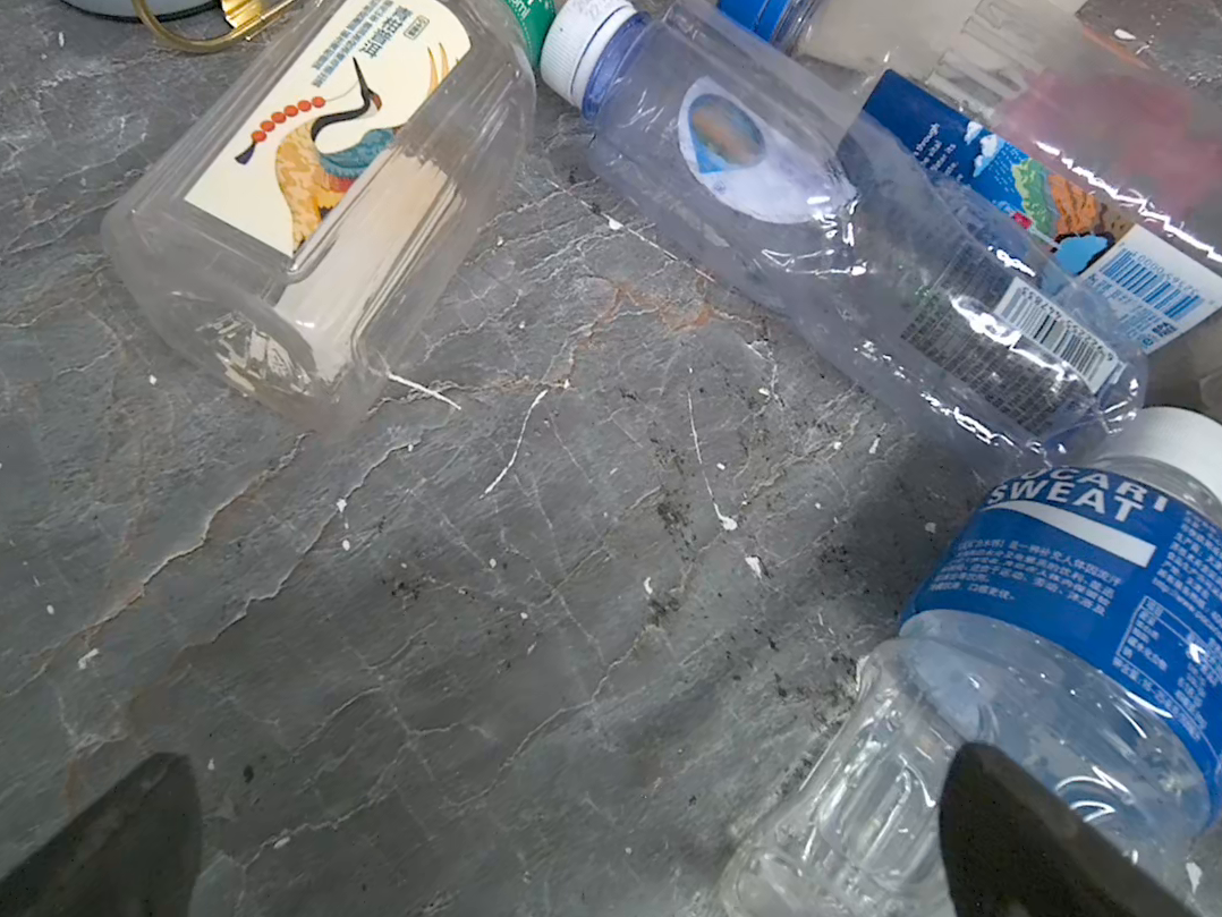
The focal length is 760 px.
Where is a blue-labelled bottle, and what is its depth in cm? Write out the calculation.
Pixel: (782, 190)
Edge pixels: (557, 18), (1106, 431)
Size in the image = √((1106 - 557)² + (431 - 18)²) = 687 px
Physical size ≈ 17.6 cm
Distance from the camera = focal length · physical size / size in the image = 760 · 17.6 / 687 = 19.5 cm
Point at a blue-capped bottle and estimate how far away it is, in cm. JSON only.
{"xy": [1182, 210], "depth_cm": 20.1}
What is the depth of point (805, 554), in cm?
20.9
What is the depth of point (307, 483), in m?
0.197
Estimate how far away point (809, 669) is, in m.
0.197
